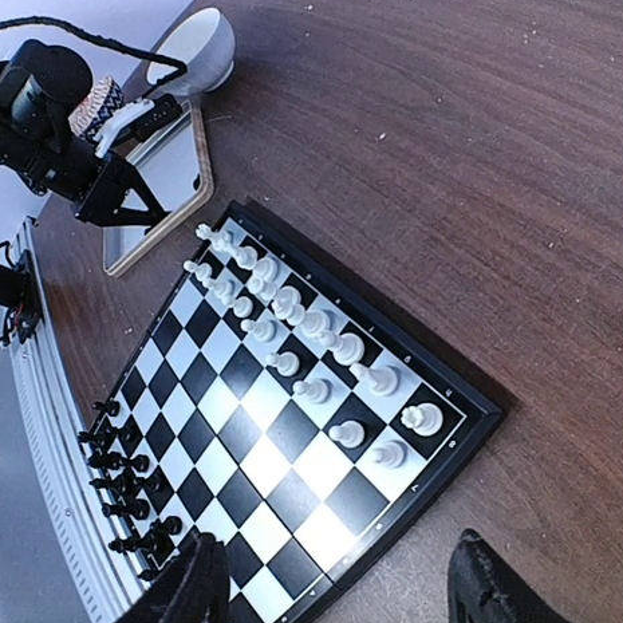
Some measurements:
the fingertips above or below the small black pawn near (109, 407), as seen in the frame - Below.
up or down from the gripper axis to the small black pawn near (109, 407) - Down.
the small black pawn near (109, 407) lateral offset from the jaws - 20.9cm to the left.
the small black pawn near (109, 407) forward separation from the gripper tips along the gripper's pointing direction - 25.7cm.
